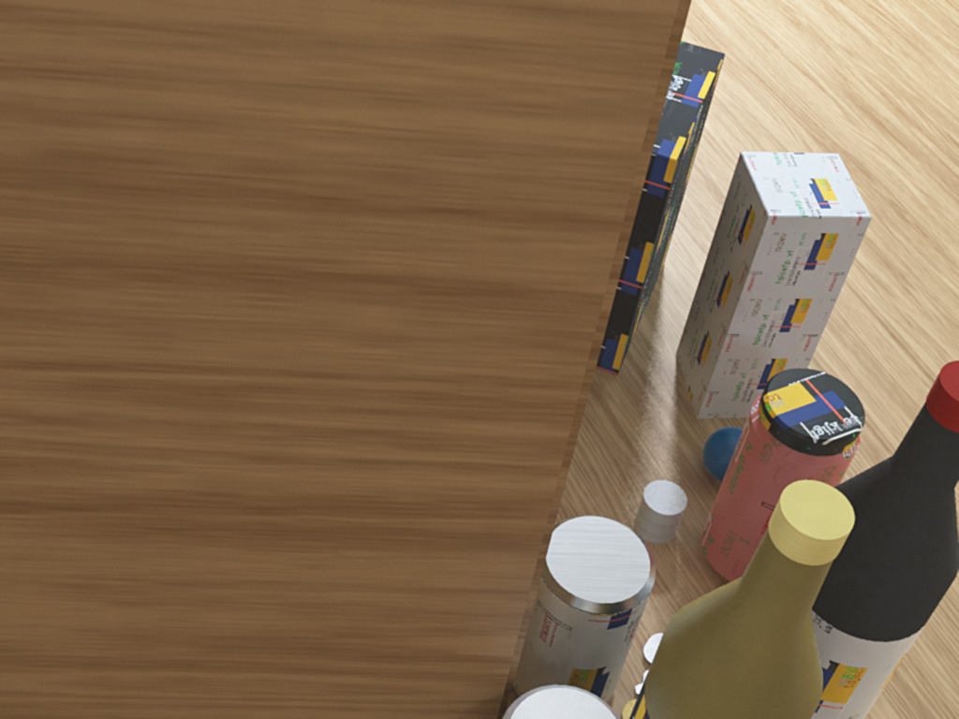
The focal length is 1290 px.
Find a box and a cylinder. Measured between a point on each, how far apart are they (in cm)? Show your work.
Box: pixel (769, 276), depth: about 86.3 cm
Cylinder: pixel (660, 511), depth: about 85.3 cm
Gap across the image: about 17.2 cm
Depth gap = 86.3 - 85.3 = 1.0 cm
Total distance = sqrt(gap across the image^2 + depth gap^2) = sqrt(17.2^2 + 1.0^2) = 17.2 cm
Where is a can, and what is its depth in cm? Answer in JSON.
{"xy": [586, 607], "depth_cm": 68.7}
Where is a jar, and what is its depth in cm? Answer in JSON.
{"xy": [778, 454], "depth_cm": 76.5}
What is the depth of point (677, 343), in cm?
101.6
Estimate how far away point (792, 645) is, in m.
0.55
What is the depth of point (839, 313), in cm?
106.5
